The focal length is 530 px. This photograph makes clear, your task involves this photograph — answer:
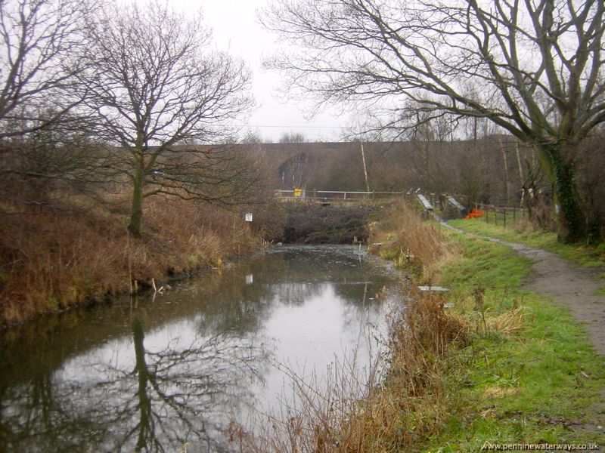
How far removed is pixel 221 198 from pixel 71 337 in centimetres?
927

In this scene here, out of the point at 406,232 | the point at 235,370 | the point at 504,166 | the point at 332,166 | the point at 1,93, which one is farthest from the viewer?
the point at 332,166

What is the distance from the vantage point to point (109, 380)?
9219 millimetres

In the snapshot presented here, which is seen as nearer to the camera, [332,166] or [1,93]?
[1,93]

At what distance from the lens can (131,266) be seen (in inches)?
672

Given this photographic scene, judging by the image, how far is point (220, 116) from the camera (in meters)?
19.0

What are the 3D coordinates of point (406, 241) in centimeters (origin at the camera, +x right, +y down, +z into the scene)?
(454, 64, 2306)

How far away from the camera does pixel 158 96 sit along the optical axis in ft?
60.7

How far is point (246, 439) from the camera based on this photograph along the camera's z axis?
569cm

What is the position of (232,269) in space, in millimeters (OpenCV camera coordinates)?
(-3000, 1865, 22656)

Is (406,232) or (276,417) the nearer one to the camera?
(276,417)

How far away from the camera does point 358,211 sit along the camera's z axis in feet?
128

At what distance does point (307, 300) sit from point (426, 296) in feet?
24.4

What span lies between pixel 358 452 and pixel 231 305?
1069 cm

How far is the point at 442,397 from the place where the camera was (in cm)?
603

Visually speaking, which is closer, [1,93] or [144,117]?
[1,93]

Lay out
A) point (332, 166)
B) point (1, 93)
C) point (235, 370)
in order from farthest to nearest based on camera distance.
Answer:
point (332, 166) > point (1, 93) > point (235, 370)

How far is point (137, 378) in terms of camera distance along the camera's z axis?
9344 mm

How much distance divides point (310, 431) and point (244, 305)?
32.2ft

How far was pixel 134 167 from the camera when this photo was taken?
18.4m

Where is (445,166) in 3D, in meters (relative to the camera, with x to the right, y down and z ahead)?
(9.82, -4.12, 36.19)

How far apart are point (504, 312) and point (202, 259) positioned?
15384mm

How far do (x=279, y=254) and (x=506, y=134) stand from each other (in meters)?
14.6
